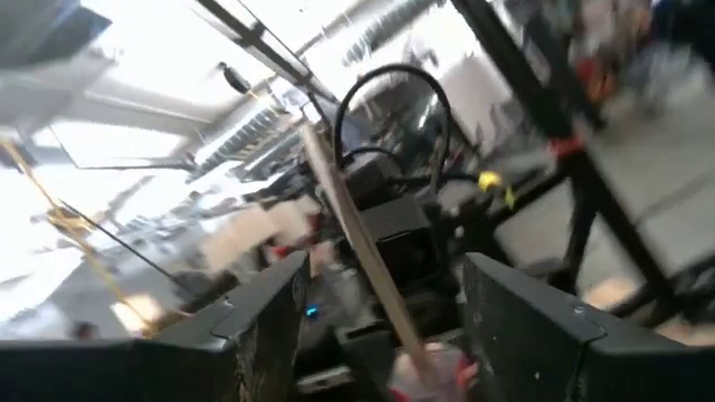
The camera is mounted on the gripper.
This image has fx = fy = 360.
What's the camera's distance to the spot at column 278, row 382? About 7.7 centimetres.
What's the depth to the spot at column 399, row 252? About 22.5 centimetres.
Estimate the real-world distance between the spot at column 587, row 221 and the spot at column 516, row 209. About 55.1 centimetres.
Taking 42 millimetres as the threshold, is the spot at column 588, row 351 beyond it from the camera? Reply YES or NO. YES.
